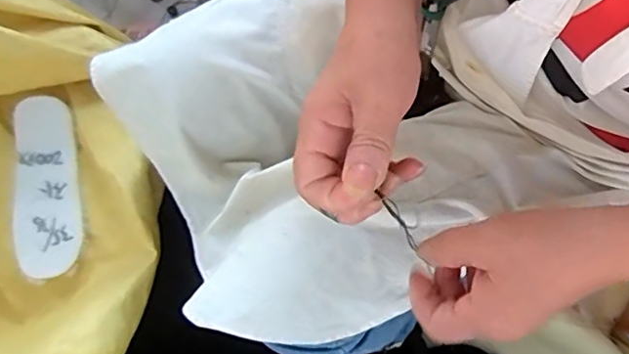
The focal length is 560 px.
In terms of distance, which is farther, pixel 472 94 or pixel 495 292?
pixel 472 94

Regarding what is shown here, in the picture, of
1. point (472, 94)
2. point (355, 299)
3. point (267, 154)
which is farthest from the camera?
point (267, 154)

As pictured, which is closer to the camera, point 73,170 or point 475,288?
point 475,288

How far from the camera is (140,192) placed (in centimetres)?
61.5

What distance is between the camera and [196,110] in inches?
19.00

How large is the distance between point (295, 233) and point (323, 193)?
0.407 feet

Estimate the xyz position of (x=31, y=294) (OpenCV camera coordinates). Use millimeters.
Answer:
(-315, 134, 694)

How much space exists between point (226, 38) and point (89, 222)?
30.4 cm

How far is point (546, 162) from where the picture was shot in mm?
425

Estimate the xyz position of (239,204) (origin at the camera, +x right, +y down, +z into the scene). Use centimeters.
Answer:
(-6.1, 2.4, 49.6)

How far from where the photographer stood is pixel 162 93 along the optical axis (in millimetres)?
488

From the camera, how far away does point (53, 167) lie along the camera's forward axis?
674mm

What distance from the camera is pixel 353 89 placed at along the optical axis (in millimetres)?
297

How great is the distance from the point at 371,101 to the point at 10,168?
54.2 centimetres

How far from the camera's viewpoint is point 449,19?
0.43 meters

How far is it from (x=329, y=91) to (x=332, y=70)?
0.01 m

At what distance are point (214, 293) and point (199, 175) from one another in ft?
0.42

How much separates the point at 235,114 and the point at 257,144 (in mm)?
37

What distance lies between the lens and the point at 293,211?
1.470 ft

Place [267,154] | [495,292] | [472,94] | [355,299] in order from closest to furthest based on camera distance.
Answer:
1. [495,292]
2. [355,299]
3. [472,94]
4. [267,154]

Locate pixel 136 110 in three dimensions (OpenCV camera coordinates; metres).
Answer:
(-0.148, -0.057, 0.505)

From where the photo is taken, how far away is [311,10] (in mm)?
466

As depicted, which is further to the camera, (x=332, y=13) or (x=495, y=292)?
(x=332, y=13)
